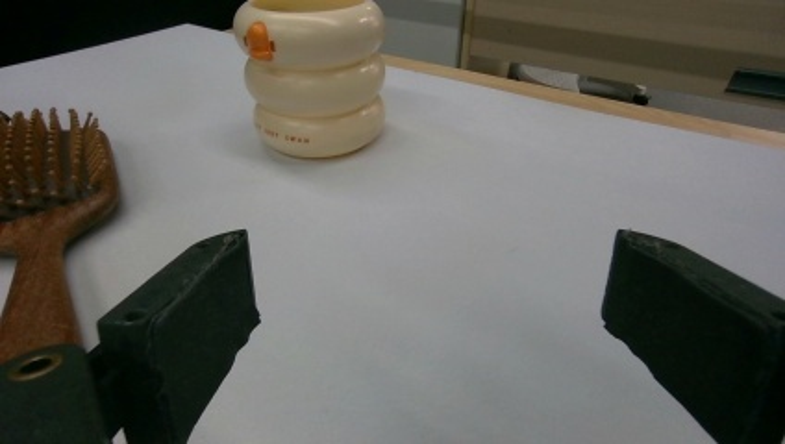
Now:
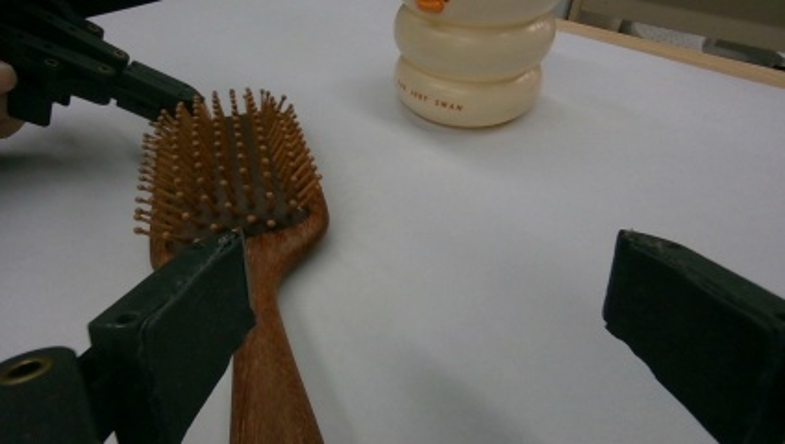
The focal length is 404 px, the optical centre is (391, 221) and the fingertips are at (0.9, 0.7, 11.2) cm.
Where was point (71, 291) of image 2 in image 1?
out of view
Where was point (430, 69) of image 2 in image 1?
[278, 110]
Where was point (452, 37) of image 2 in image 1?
[294, 81]
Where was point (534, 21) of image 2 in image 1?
[361, 63]
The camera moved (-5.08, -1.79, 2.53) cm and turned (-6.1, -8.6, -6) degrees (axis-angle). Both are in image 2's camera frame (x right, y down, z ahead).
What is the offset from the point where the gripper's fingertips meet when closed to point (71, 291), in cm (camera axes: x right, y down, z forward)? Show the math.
In image 1: out of view, so can't triangulate
Depth by eye: about 18.0 cm
Right of the camera: about -14.4 cm
Down from the camera: about 3.2 cm
Offset = (right, down, depth) - fingertips = (-14.4, 3.2, 18.0) - (0.9, 0.7, 11.2) = (-15.3, 2.5, 6.8) cm
Between the fingers? no
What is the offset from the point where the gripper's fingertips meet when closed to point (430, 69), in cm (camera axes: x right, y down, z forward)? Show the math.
In image 1: (278, 110)
Lens distortion: small
Corrected for the turn = (278, 110) rotated by (6.1, 8.6, 6) degrees = (353, 58)
Parallax in x = 353 - 430 = -77 px
Pixels from centre = 353 - 391 = -38 px
Depth = (focal length * move right - pixels from centre * move ahead) / parallax = (404 * (-5.08) - (-38) * 2.53) / (-77) = (-2052.32 - (-96.14)) / (-77) = -1956.18 / (-77) = 25.4 cm
Right of the camera = (x - centre x) * depth / focal length = (430 - 391) * 25.4 / 404 = 2.5 cm
Down from the camera = (y - centre y) * depth / focal length = (69 - 221) * 25.4 / 404 = -9.6 cm
Offset = (right, down, depth) - fingertips = (2.5, -9.6, 25.4) - (0.9, 0.7, 11.2) = (1.6, -10.3, 14.2) cm
Between the fingers? no
